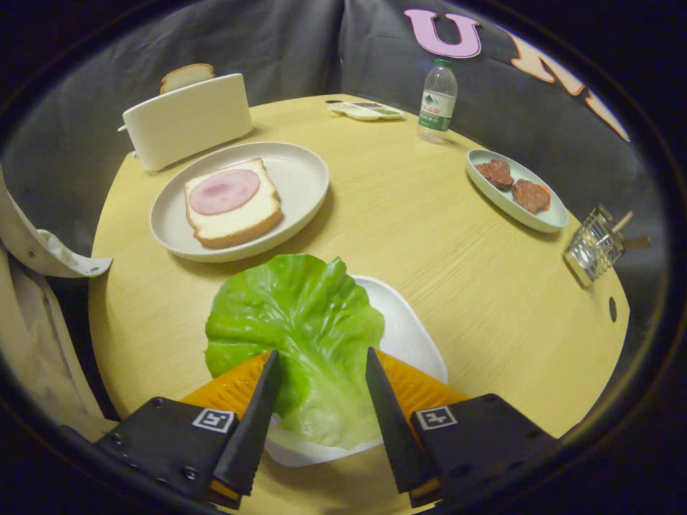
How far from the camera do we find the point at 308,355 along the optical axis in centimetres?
13.0

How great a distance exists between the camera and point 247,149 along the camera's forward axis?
0.275m

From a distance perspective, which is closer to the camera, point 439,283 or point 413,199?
point 439,283

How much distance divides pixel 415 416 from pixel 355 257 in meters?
0.161

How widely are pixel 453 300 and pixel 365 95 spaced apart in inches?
36.62

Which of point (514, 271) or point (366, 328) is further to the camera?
point (514, 271)

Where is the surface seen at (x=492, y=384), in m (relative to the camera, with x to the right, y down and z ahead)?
(0.128, 0.119, 0.138)

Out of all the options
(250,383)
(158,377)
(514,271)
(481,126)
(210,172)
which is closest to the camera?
(250,383)

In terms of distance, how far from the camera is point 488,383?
13.9 cm

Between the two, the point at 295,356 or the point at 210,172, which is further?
the point at 210,172

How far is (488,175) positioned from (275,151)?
324 mm

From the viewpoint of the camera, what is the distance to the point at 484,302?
18.7cm

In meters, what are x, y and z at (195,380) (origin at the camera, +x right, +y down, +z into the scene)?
(-0.112, 0.108, 0.128)

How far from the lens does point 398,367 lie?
0.377 ft

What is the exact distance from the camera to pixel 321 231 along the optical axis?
0.746 ft

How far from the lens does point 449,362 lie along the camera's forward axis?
153 mm

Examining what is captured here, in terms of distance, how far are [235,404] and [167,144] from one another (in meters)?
0.420

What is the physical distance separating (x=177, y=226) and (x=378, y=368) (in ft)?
0.804

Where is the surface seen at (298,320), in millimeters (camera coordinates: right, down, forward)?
(-29, 46, 143)

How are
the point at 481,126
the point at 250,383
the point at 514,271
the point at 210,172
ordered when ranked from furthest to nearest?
the point at 481,126 → the point at 210,172 → the point at 514,271 → the point at 250,383

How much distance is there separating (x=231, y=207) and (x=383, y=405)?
22.4 centimetres

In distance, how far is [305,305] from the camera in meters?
0.149

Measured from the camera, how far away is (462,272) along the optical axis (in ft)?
0.678
